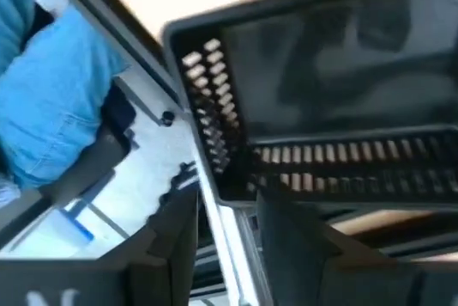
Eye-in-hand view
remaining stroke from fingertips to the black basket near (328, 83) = 0.091 m.
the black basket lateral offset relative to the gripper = 0.070 m right.
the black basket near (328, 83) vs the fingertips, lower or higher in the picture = Higher.
